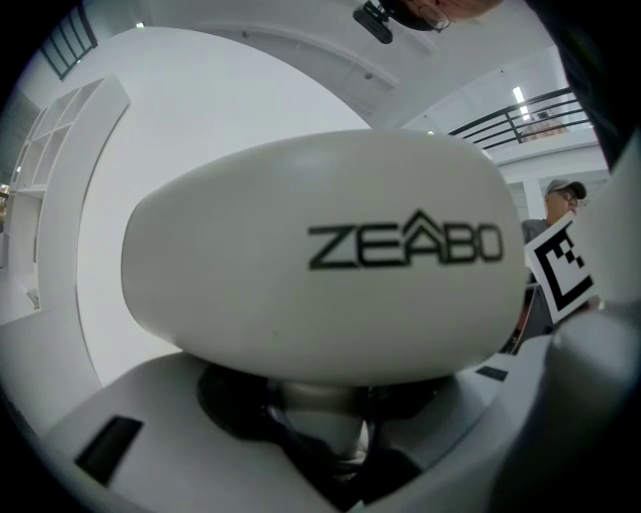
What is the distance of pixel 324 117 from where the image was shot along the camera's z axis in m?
0.663

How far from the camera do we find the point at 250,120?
52.0 centimetres

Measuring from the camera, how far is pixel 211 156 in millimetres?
473

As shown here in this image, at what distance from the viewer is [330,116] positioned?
0.680m

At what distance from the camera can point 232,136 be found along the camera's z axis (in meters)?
0.498

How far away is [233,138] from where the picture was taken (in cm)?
50.1

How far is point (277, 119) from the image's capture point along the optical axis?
56.7cm

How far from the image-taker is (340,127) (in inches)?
27.67

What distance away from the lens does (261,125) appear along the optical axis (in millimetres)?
540
